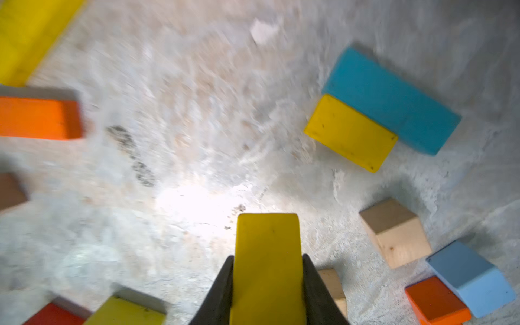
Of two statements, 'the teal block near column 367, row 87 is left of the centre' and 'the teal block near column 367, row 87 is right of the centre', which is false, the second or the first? the first
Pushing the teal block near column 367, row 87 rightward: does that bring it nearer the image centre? no
